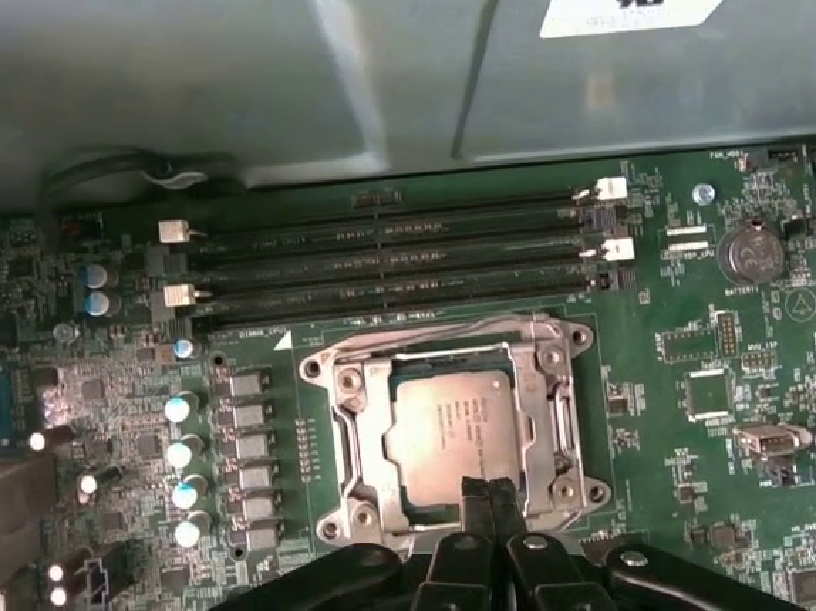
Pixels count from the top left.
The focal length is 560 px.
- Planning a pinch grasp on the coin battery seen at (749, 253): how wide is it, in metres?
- 0.023 metres
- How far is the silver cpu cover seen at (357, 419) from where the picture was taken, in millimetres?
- 189 millimetres
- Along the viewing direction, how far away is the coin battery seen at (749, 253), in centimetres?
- 20.0 centimetres
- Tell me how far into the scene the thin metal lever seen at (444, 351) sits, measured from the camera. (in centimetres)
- 19.0 centimetres
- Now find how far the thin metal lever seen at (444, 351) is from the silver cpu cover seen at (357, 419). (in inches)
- 1.5 inches
